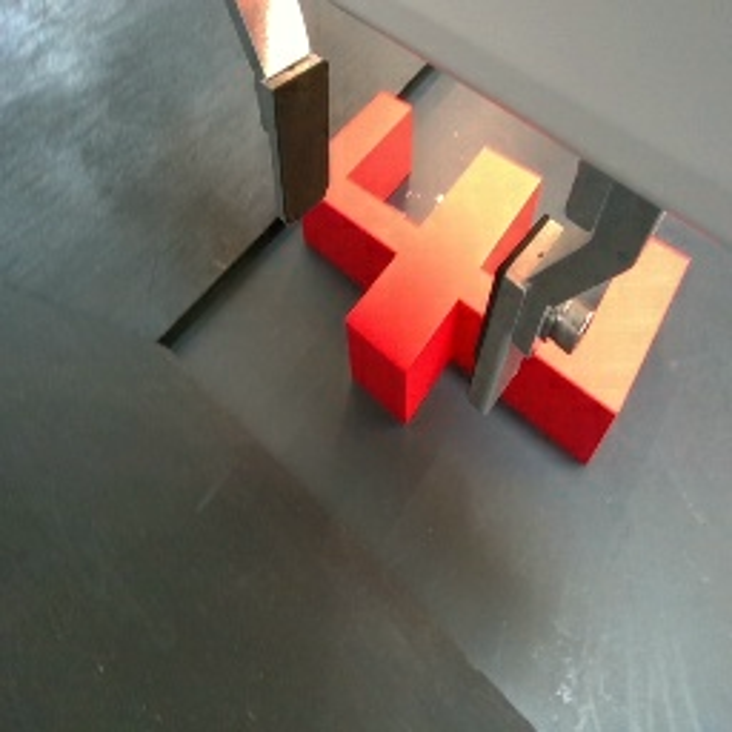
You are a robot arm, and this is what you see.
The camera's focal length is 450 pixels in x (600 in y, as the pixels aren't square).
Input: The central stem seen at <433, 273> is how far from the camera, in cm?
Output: 18.0cm.
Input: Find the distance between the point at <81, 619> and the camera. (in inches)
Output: 3.5in.
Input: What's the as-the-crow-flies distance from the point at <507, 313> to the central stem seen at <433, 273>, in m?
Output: 0.076m.
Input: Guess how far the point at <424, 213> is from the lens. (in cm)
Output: 23.9cm.
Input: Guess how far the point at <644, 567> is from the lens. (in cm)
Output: 15.4cm.
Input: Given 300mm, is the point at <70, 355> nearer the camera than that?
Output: Yes.
